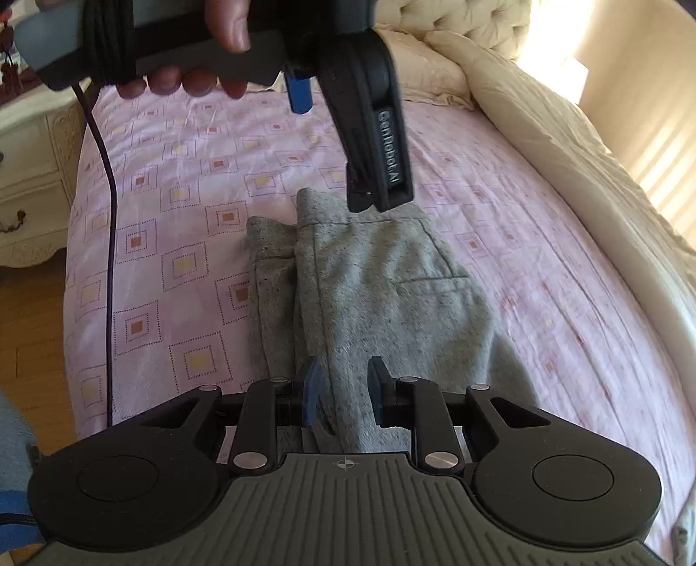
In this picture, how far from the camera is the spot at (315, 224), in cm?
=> ~23.7 cm
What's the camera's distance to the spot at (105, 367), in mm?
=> ~175 mm
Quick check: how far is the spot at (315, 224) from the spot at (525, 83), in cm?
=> ~97.9 cm
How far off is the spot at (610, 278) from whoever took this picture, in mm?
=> ~466 mm
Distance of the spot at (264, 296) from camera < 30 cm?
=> Yes
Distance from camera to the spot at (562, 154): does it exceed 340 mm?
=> Yes
